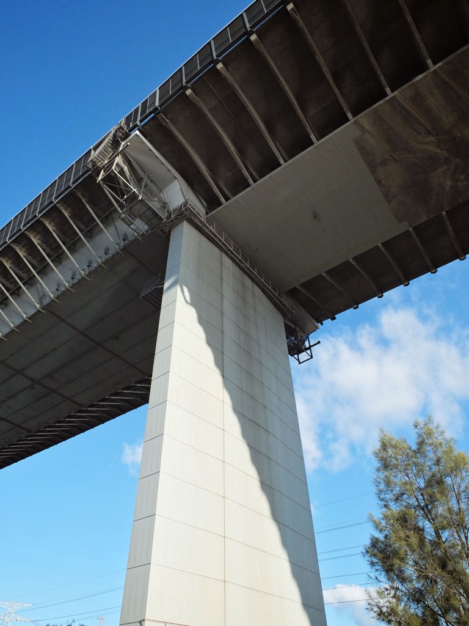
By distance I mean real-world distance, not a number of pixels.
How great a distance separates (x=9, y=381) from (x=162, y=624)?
77.3 ft

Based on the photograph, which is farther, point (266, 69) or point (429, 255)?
point (429, 255)

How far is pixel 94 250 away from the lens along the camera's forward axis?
74.5ft

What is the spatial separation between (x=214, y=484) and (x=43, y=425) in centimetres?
2494

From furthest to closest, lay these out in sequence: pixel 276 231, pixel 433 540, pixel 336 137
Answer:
pixel 276 231 → pixel 336 137 → pixel 433 540

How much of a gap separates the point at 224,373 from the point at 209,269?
15.5 ft

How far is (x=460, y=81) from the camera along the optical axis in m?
16.5

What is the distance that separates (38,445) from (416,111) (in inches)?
1473

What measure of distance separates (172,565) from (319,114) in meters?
16.6

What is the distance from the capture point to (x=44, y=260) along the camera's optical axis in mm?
25125

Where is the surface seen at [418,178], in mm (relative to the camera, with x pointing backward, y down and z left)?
(-19453, -5637, -7743)

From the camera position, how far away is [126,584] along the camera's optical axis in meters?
10.5

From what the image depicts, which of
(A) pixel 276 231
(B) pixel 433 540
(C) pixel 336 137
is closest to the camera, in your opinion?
(B) pixel 433 540

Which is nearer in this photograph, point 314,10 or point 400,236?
point 314,10

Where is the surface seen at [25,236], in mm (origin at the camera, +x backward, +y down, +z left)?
(-24281, -3991, 10947)

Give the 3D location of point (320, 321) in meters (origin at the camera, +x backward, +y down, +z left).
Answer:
(-26.83, 0.51, -4.98)

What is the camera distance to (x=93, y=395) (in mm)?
31094

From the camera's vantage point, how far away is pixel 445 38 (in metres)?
16.4

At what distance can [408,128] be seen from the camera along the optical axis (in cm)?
1784

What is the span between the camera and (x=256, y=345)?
20.2 metres

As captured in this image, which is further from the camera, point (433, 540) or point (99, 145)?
point (99, 145)

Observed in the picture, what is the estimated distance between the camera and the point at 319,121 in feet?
61.6

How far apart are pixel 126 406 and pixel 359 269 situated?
19810 millimetres
